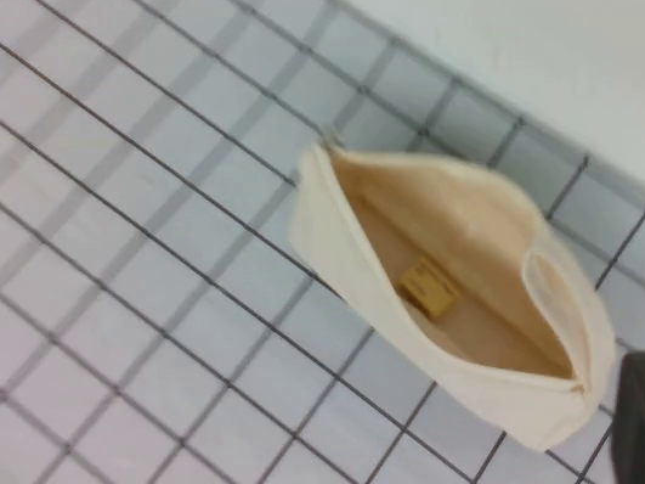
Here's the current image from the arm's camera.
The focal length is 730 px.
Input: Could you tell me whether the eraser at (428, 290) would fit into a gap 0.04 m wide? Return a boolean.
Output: True
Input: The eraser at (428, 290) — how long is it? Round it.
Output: Around 0.03 m.
